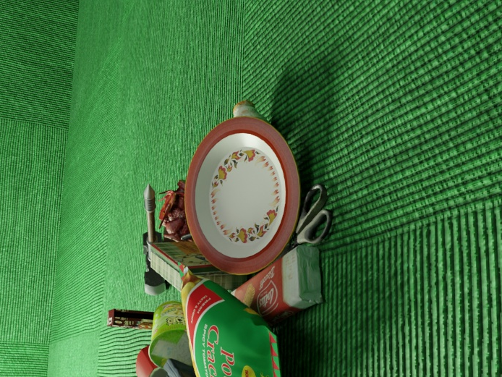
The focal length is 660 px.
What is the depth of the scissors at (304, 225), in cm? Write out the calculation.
Opposite edges: (314, 185), (283, 255)
True size across the line of sight: about 10.5 cm
Apparent size = sqrt((314 - 283)^2 + (255 - 185)^2) = 77 px
Depth = focal length * true size / apparent size = 660 * 10.5 / 77 = 90.0 cm
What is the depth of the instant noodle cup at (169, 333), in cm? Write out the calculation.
Opposite edges: (173, 300), (182, 362)
True size across the line of sight: about 11.7 cm
Apparent size = sqrt((182 - 173)^2 + (362 - 300)^2) = 63 px
Depth = focal length * true size / apparent size = 660 * 11.7 / 63 = 122.6 cm
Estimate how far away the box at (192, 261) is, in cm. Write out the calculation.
Opposite edges: (154, 243), (230, 291)
True size across the line of sight: about 15.1 cm
Apparent size = sqrt((230 - 154)^2 + (291 - 243)^2) = 90 px
Depth = focal length * true size / apparent size = 660 * 15.1 / 90 = 110.7 cm
